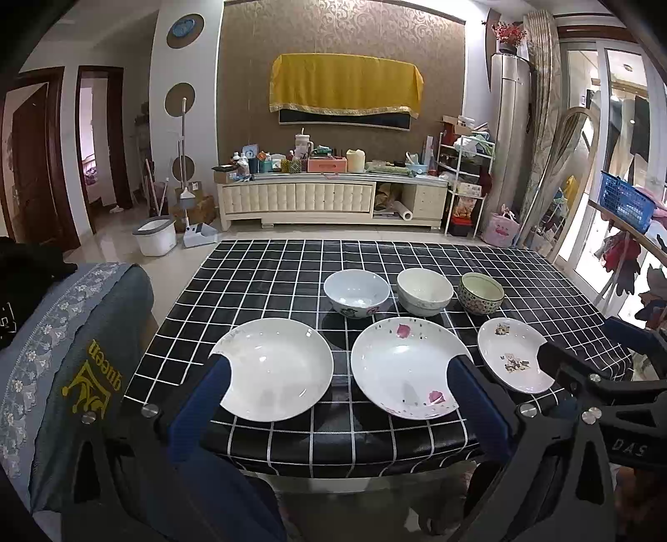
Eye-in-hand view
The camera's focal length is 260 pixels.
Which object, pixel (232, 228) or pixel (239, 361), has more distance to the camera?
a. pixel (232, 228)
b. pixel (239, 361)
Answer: a. pixel (232, 228)
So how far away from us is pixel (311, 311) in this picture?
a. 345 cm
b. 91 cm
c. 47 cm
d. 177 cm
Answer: c. 47 cm
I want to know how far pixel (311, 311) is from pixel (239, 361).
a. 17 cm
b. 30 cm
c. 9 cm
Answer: a. 17 cm
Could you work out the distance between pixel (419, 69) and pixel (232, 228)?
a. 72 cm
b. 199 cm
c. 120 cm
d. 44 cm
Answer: b. 199 cm
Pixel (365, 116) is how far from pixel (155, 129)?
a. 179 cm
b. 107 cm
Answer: a. 179 cm
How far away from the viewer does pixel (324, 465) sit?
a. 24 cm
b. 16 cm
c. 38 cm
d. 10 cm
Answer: a. 24 cm
